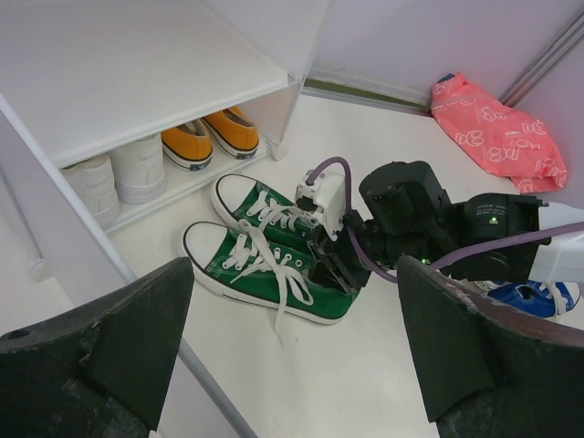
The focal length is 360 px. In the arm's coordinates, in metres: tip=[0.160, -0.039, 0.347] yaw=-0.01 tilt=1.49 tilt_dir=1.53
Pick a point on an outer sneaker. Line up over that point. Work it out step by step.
Outer sneaker: at (137, 161)
Going straight down, the gripper lands at: (195, 392)
Gap right in the picture ≈ -0.119 m
Gap up in the picture ≈ 0.248 m
Picture right, in the arm's axes = (cos(yaw), sin(yaw)) = (cos(-0.01), sin(-0.01)) = (1.000, -0.010)
Picture up, in the arm's axes = (-sin(yaw), cos(yaw)) = (0.010, 1.000)
Move = gap right * picture right + gap up * picture up = -0.119 * (1.000, -0.010) + 0.248 * (0.010, 1.000) = (-0.117, 0.249) m
New position = tip + move = (0.160, -0.039) + (-0.117, 0.249) = (0.043, 0.210) m
Distance to move = sqrt((-0.117)^2 + 0.249^2) = 0.275 m
Already lined up (within 0.02 m)? 0.275 >= 0.02, so no
